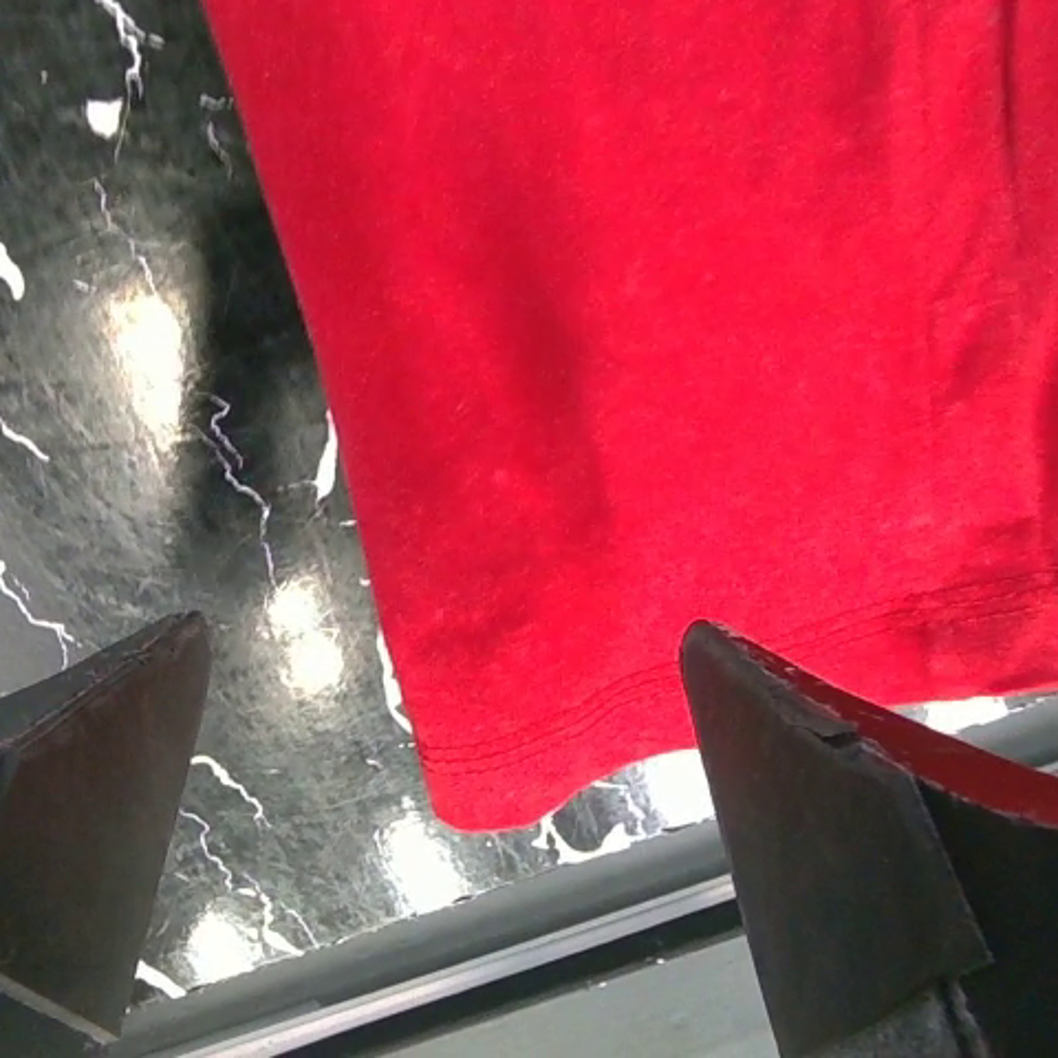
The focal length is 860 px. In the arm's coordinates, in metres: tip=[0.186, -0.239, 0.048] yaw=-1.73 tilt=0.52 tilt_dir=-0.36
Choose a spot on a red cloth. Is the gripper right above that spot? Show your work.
Red cloth: at (735, 314)
Spot straight below the gripper: (431, 580)
Error right in the picture ≈ 0.060 m
Error up in the picture ≈ 0.053 m
Picture right, in the arm's axes = (cos(yaw), sin(yaw)) = (cos(-1.73), sin(-1.73)) = (-0.159, -0.987)
Picture up, in the arm's axes = (-sin(yaw), cos(yaw)) = (0.987, -0.159)
Move = error right · picture right + error up · picture up = 0.060 · (-0.159, -0.987) + 0.053 · (0.987, -0.159) = (0.043, -0.068) m
New position = tip + move = (0.186, -0.239) + (0.043, -0.068) = (0.229, -0.307) m
Length of the move = √(0.043² + (-0.068)²) = 0.080 m
Lined up (within 0.02 m)? 0.080 ≥ 0.02, so no
